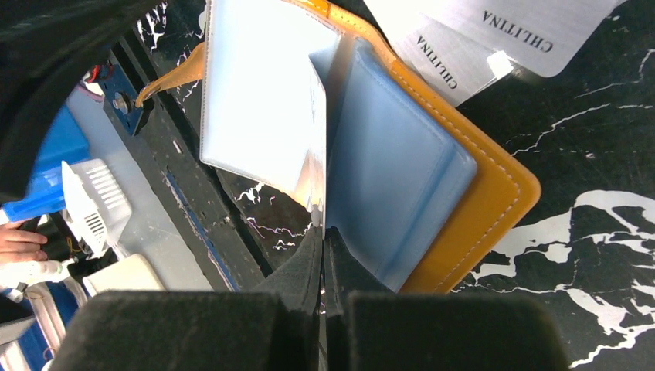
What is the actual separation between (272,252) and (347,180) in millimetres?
137

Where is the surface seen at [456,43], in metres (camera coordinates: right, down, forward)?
(0.034, -0.039, 0.089)

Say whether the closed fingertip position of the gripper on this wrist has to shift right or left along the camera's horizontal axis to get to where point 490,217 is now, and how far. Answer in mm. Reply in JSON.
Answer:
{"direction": "right", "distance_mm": 48}

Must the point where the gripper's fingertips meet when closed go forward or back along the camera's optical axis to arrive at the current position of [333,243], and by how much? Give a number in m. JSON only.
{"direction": "back", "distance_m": 0.033}

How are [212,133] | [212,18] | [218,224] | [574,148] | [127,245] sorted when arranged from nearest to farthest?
[574,148], [212,18], [212,133], [218,224], [127,245]

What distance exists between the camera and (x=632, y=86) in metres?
0.08

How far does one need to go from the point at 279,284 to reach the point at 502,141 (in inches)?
3.31

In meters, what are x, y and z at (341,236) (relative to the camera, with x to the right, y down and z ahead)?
(0.005, 0.018, 0.128)

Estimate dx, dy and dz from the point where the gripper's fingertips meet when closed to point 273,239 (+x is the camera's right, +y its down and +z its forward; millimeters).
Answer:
(-36, 17, 88)

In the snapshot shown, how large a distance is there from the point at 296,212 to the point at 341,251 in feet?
0.32

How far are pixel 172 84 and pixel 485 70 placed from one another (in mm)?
203

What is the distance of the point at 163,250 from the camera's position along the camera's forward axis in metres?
0.44

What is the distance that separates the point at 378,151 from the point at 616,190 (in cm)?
7.0

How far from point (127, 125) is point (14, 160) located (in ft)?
0.70

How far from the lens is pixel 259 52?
0.15 m

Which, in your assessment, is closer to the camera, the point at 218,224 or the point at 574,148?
the point at 574,148

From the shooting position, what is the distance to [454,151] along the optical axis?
0.301 feet

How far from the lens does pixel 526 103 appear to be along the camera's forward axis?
10.1 centimetres

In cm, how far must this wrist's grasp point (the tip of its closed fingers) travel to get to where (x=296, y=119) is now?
5.5

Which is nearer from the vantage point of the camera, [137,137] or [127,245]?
[137,137]

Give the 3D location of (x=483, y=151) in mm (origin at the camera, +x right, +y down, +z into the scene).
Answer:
(42, -10, 89)

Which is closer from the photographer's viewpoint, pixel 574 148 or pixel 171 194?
pixel 574 148

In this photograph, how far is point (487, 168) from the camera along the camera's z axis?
8.9 centimetres

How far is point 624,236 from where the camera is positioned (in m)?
0.10

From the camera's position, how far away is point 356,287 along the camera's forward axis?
81 mm

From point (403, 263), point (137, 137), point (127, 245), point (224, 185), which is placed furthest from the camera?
point (127, 245)
